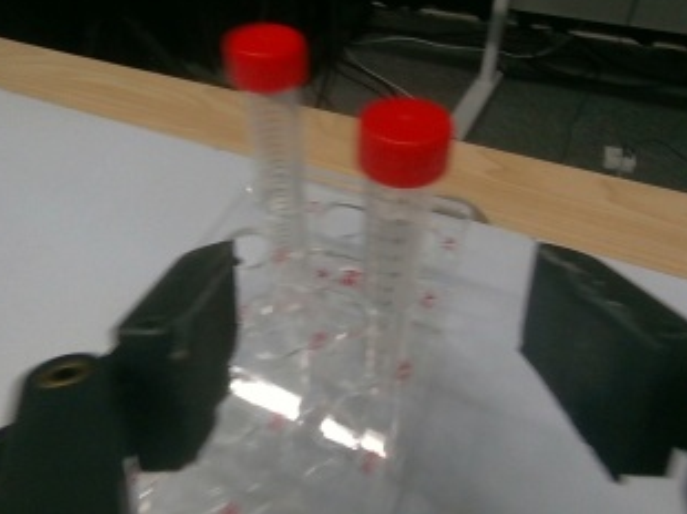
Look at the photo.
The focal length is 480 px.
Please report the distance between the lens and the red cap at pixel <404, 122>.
10.1 cm
